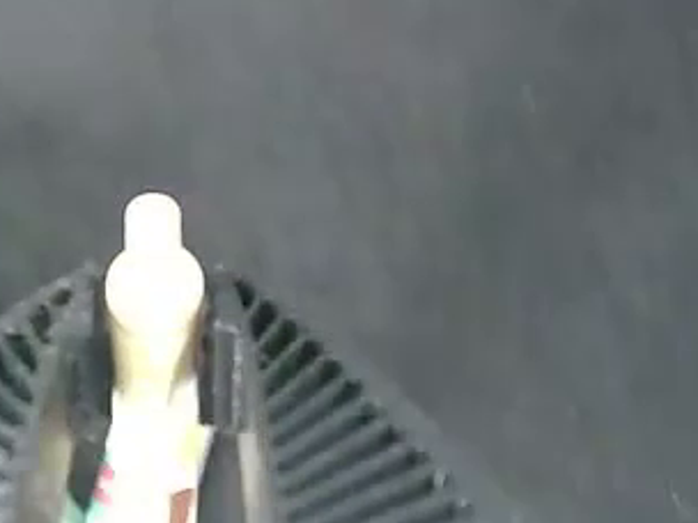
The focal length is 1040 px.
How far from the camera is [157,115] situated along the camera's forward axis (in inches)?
10.18

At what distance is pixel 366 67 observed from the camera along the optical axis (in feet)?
0.818

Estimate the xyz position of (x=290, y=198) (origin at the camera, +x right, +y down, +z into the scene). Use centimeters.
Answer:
(-1.4, -1.5, 25.3)

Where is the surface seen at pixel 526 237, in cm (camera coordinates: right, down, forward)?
(4.0, -0.6, 24.4)

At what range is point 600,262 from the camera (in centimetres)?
24.2

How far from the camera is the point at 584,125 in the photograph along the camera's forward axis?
242 mm

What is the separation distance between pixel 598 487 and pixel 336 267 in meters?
0.074

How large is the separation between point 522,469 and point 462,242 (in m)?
0.052

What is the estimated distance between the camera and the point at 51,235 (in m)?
0.264

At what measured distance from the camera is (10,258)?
0.871 ft

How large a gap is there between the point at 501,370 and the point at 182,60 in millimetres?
107

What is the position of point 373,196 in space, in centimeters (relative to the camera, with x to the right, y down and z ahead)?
(0.6, -1.6, 25.0)

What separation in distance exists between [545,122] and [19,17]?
0.137m

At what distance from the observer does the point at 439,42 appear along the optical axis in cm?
24.6

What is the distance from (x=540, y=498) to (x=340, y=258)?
2.71 inches

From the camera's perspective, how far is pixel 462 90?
246 millimetres

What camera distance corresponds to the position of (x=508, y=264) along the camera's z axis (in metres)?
0.245

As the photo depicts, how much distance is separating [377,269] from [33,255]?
9.0 cm
